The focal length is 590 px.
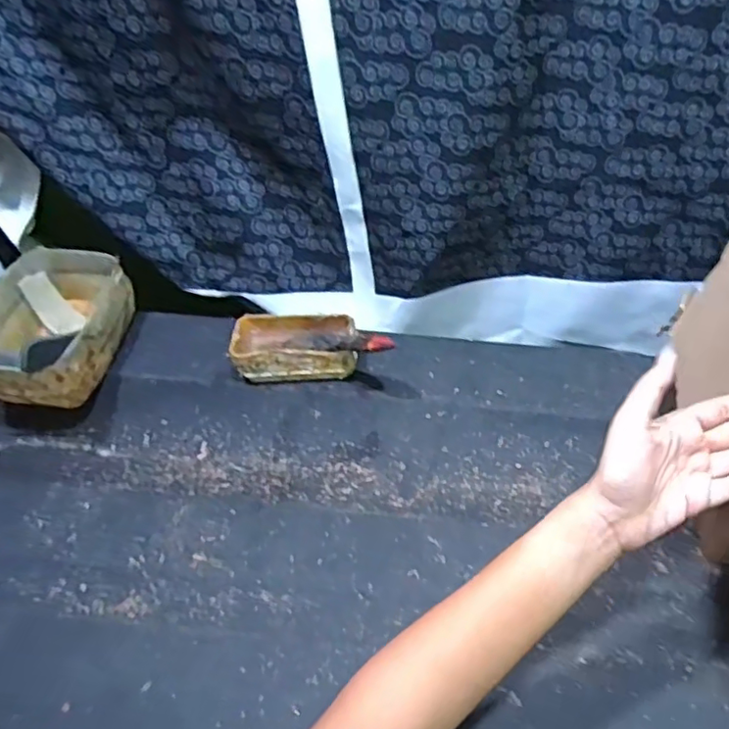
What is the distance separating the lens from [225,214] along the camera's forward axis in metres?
0.802

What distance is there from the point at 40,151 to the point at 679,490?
0.739 meters

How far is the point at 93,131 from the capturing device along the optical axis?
792mm

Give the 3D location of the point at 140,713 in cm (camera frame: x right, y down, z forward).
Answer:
(-17.5, 28.0, 46.0)

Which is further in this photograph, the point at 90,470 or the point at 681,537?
the point at 90,470

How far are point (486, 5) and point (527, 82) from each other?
0.082 meters

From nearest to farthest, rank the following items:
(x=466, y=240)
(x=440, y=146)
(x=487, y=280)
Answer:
(x=440, y=146)
(x=466, y=240)
(x=487, y=280)

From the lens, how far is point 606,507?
311 millimetres

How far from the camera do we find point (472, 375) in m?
0.642

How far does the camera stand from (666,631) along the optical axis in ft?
1.401

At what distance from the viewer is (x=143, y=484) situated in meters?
0.623

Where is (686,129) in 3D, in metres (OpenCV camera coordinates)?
(0.352, -0.249, 0.637)

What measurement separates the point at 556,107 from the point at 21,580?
70.3 centimetres

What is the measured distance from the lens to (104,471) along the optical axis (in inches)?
25.77

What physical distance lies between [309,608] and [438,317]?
471 mm

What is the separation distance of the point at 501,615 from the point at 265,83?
23.19 inches

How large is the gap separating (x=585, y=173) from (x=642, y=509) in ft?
1.646

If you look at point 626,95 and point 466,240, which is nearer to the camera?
point 626,95

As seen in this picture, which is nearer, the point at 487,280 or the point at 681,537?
the point at 681,537

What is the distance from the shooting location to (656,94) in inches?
24.63

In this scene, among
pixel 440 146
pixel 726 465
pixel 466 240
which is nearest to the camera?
pixel 726 465

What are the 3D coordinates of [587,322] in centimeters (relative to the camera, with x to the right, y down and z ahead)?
(33.2, -5.7, 84.1)

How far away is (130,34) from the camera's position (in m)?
0.705
